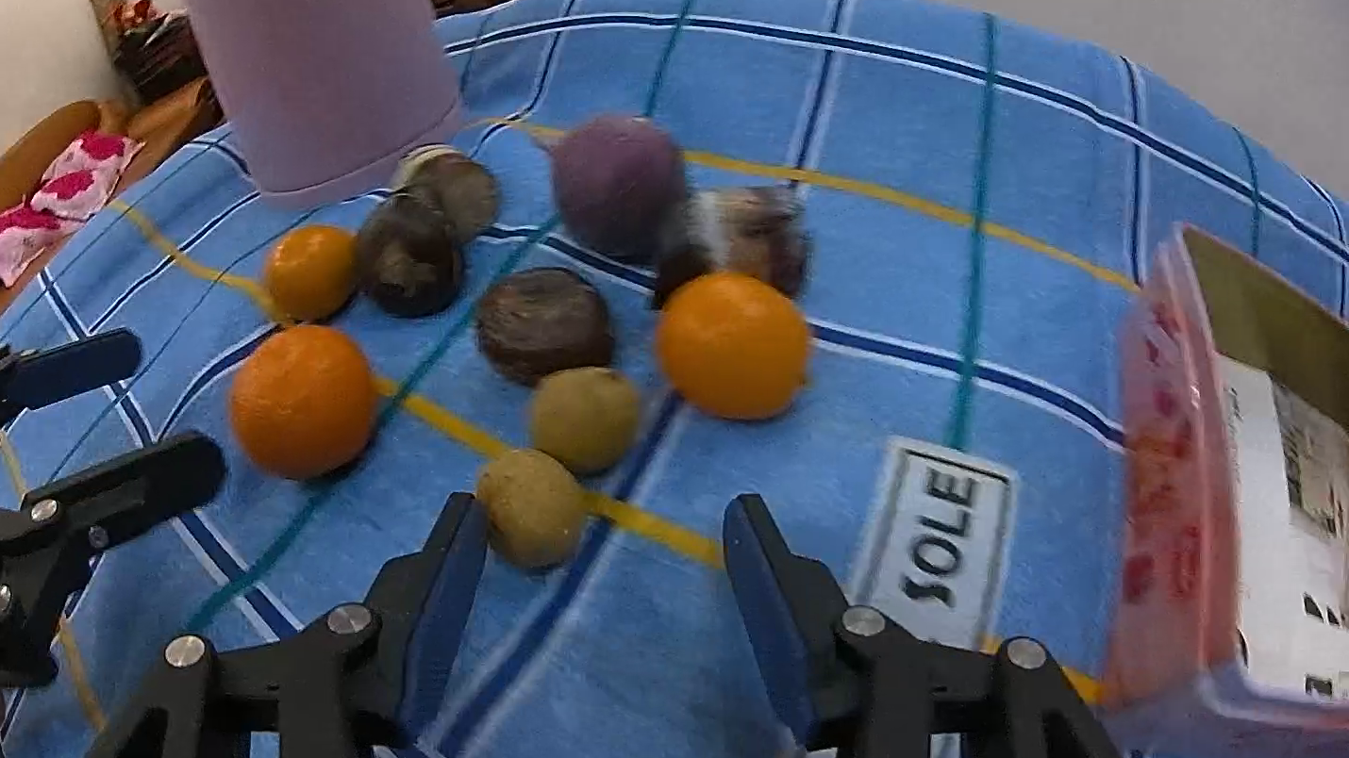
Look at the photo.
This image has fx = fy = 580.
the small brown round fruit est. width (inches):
1.0
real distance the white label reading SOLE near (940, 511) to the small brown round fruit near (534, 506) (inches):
3.8
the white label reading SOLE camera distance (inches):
4.8
